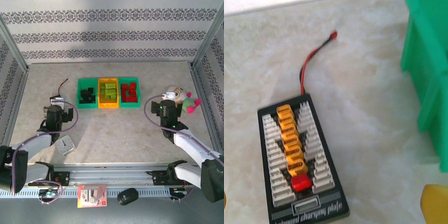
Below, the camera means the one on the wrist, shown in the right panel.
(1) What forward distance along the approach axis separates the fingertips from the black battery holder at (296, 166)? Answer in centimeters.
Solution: 7.6 centimeters.
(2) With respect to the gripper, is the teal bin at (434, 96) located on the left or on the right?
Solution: Right.
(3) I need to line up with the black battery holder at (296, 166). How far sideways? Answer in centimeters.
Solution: Left: 2.3 centimeters.
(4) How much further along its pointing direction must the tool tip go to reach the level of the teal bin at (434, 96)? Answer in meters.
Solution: 0.082 meters.
